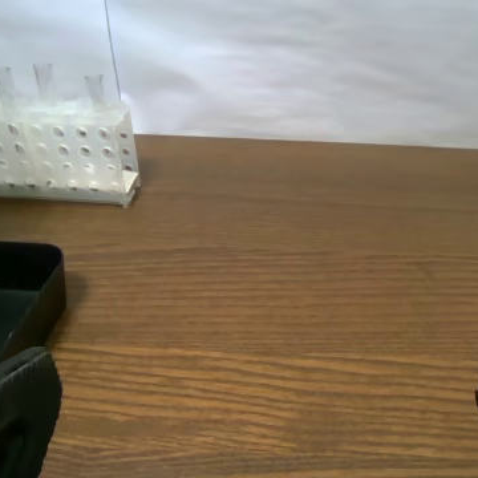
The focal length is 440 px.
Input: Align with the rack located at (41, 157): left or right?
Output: Left
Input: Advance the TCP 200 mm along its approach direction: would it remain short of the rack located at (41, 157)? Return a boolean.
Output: True
